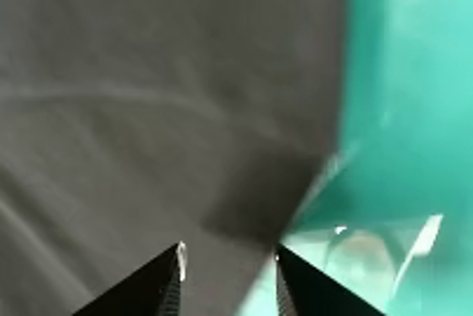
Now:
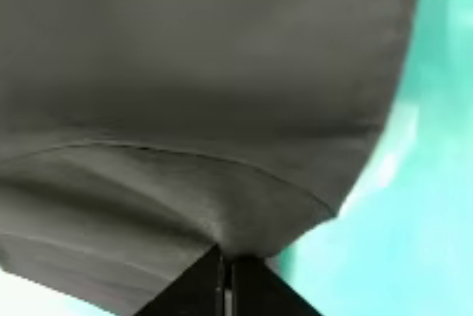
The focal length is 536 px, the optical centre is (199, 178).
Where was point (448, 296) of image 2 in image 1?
out of view
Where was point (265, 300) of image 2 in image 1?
on the gripper
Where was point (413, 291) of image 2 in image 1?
out of view
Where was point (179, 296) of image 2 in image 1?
on the gripper
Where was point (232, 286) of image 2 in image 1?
on the gripper
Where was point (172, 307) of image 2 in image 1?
on the gripper
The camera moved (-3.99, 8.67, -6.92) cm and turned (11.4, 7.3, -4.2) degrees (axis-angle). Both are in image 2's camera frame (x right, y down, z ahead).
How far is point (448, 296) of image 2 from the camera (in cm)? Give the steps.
In image 1: out of view, so can't triangulate
Depth by eye ~ 28.1 cm
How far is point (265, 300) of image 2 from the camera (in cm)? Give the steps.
In image 1: it moves with the camera, so can't triangulate
Depth by eye ~ 12.4 cm
